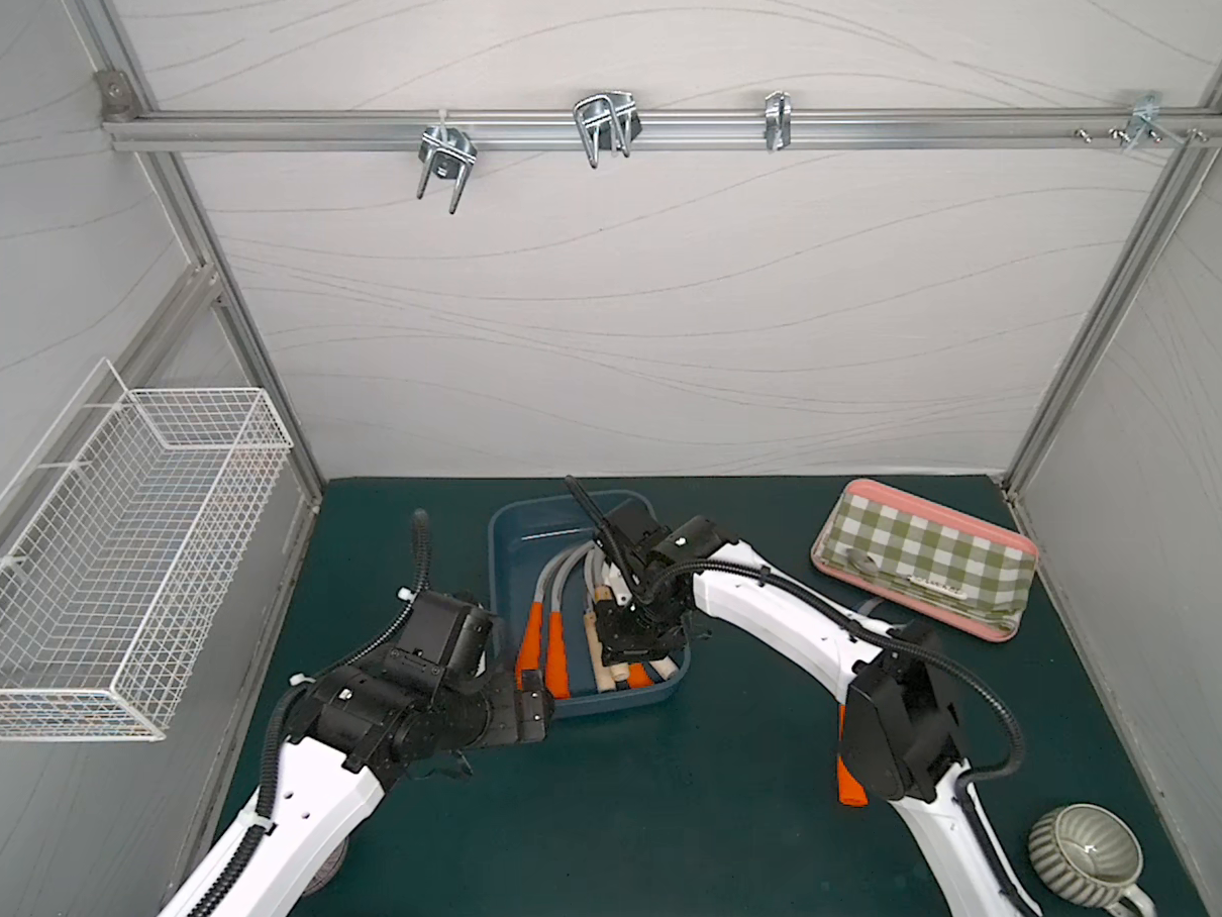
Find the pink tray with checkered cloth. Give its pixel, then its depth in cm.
(930, 557), 113.5 cm
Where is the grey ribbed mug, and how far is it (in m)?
(1089, 852), 0.849 m
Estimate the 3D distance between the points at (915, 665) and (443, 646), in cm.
36.9
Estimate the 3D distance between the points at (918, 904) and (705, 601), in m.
0.46
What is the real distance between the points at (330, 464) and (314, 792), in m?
0.87
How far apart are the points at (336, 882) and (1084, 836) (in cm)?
84.3
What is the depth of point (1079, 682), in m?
1.02
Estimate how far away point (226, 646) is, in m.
1.08
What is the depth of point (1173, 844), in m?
0.92
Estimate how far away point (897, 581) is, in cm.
110.0
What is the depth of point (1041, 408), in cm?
115.9
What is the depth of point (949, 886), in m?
0.65
